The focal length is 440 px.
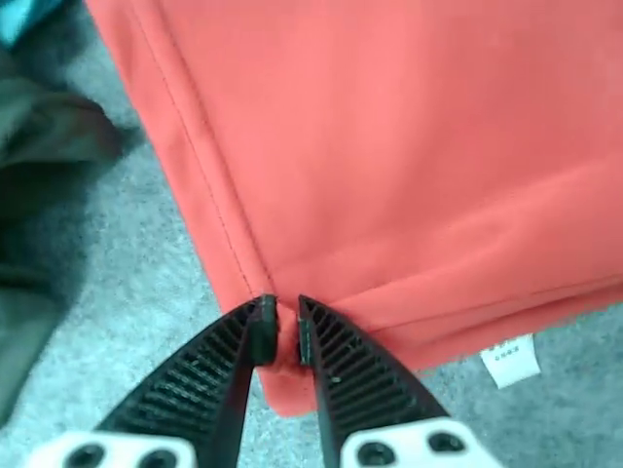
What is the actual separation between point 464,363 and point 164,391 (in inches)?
3.84

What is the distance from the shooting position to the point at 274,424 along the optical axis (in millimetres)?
149

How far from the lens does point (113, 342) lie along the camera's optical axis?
14.8 cm

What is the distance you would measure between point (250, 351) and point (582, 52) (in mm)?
115

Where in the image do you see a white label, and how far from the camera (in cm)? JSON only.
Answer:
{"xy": [511, 356], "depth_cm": 14.2}

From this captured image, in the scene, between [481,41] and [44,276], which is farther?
[44,276]

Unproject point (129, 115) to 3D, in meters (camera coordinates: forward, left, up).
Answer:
(0.139, 0.054, 0.035)

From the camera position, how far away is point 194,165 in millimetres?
128

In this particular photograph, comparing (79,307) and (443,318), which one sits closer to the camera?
(443,318)

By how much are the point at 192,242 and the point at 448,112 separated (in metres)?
0.085

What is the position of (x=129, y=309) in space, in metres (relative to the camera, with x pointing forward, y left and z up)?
(0.146, 0.056, -0.026)

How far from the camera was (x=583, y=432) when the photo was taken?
14.4 cm

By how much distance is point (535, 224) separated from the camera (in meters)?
0.118

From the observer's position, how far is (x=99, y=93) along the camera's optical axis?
5.45 inches

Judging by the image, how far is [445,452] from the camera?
73mm

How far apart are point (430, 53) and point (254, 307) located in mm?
82

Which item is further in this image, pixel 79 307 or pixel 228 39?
pixel 79 307

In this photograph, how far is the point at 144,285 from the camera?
145 mm
